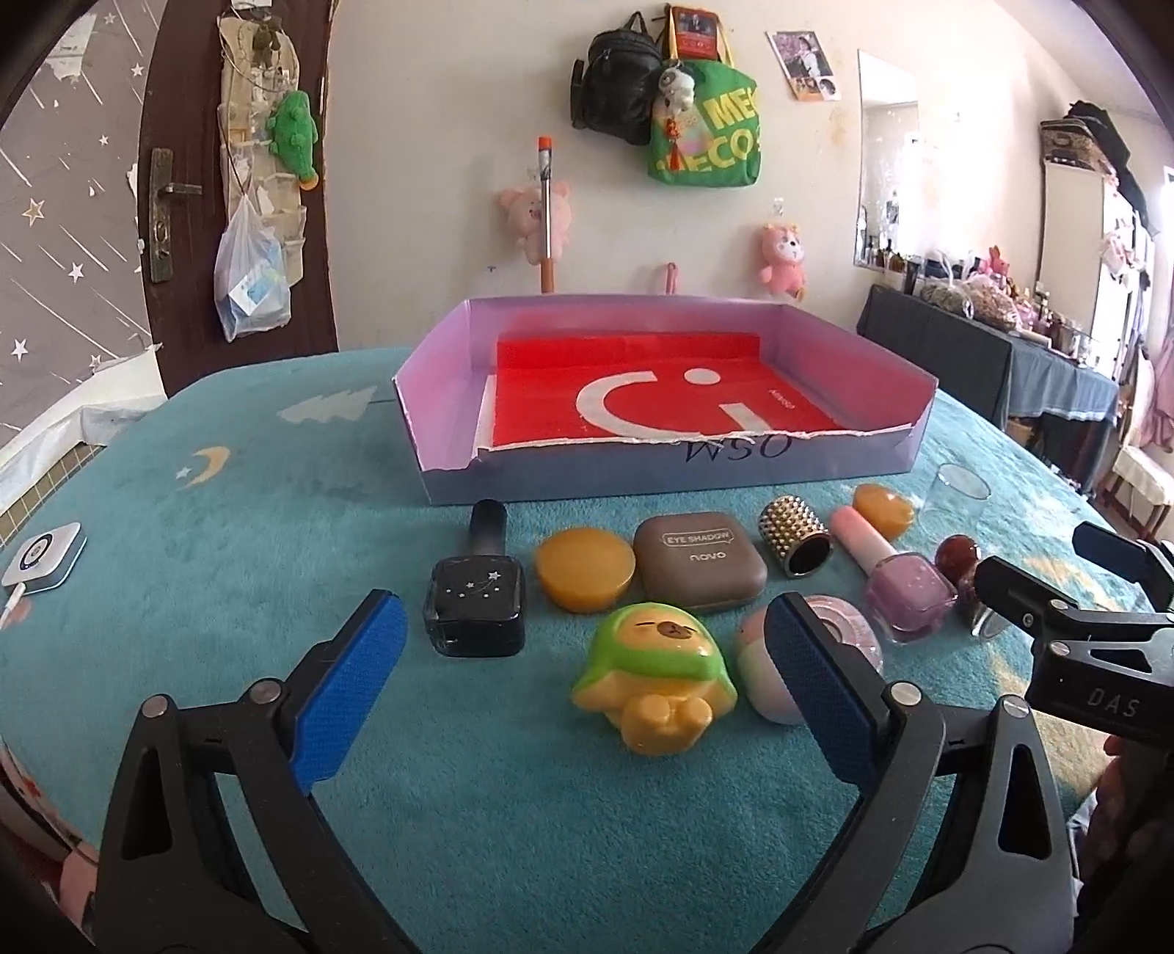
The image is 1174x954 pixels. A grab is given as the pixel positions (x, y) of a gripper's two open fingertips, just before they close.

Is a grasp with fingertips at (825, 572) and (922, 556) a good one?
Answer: No

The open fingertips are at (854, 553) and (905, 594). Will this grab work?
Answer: No

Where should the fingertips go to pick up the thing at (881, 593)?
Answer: [[817, 520], [947, 634]]

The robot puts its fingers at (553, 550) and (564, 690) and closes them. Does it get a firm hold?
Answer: No

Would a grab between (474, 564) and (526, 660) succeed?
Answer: Yes

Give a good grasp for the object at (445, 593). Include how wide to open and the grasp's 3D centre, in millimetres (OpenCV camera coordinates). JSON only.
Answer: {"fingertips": [[479, 546], [486, 702]], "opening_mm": 77, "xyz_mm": [-37, 53, 157]}

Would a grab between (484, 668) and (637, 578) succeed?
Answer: No

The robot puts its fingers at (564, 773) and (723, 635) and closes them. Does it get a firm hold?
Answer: Yes

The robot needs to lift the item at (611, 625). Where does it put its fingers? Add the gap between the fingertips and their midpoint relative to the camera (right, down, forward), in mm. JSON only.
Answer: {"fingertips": [[555, 622], [770, 766]], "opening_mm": 86, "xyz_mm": [22, 69, 125]}

